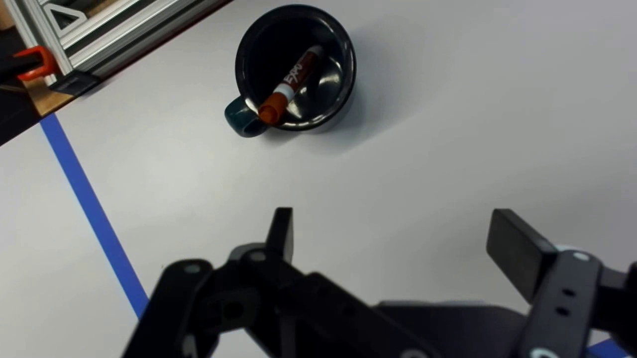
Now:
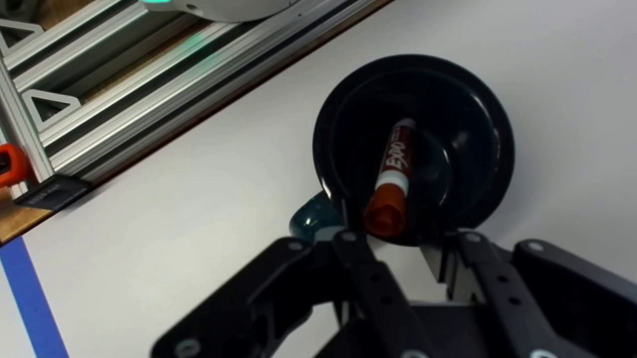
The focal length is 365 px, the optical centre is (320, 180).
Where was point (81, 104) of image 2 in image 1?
[87, 18]
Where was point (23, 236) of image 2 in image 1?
[55, 113]
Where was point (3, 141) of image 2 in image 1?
[35, 43]
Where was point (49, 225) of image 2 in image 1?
[72, 106]
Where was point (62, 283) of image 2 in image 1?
[86, 146]
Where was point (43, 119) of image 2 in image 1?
[60, 27]
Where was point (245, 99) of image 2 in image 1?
[208, 19]
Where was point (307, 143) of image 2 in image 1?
hidden
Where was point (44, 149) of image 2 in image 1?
[64, 51]
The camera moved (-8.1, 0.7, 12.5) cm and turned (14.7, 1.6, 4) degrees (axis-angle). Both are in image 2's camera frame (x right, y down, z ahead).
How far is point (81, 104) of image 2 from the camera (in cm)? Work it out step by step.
Match in image 1: (87, 18)
Lens distortion: small
Corrected for the turn = (87, 18) rotated by (-14.7, -1.6, -4) degrees = (82, 134)
Parallax in y = 134 - 104 = 30 px
Pixels from centre = 134 - 180 = -46 px
Depth = (focal length × move down - pixels from centre × move ahead) / parallax = (365 × 0.7 - (-46) × 12.5) / 30 = (255.5 - (-575)) / 30 = 830.5 / 30 = 27.7 cm
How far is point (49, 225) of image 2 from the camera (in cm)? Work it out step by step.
Match in image 1: (72, 106)
Lens distortion: small
Corrected for the turn = (72, 106) rotated by (-14.7, -1.6, -4) degrees = (59, 218)
Parallax in x = 59 - 49 = 10 px
Pixels from centre = 59 - 320 = -261 px
Depth = (focal length × move right - pixels from centre × move ahead) / parallax = (365 × (-8.1) - (-261) × 12.5) / 10 = (-2956.5 - (-3262.5)) / 10 = 306 / 10 = 30.6 cm
